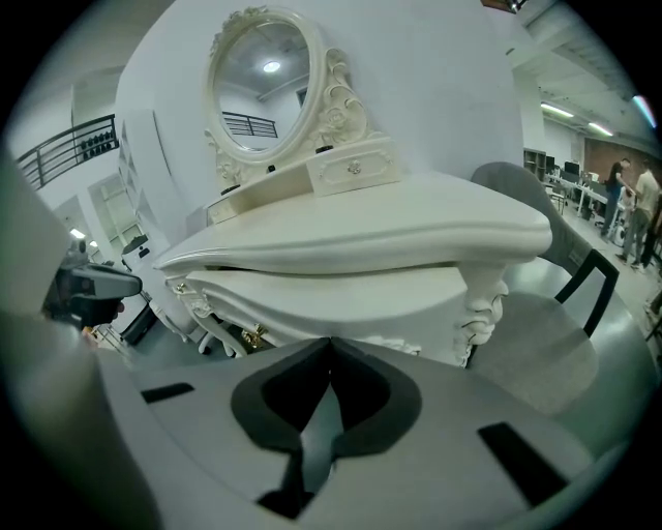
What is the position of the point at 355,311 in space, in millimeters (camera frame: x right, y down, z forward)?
(16, 34, 107)

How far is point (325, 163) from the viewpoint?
0.256 m

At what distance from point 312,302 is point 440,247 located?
0.100m

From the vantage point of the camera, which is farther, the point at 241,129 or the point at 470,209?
the point at 241,129

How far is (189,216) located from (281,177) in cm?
94.8

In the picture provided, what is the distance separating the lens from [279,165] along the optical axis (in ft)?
1.564

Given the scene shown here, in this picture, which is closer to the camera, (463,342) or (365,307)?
(365,307)

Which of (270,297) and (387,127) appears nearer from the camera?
(270,297)

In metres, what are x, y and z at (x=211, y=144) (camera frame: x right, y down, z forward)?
(-0.525, -0.515, 0.481)

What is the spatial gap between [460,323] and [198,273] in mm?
401

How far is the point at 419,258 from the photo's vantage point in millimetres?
105

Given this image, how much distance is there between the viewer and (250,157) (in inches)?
19.16

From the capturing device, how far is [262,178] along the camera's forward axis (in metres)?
0.423

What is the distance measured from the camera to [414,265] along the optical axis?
11.7 centimetres

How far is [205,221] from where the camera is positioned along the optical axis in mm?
706

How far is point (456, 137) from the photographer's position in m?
0.300

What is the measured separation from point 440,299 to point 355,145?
0.876ft

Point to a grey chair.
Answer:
(538, 331)
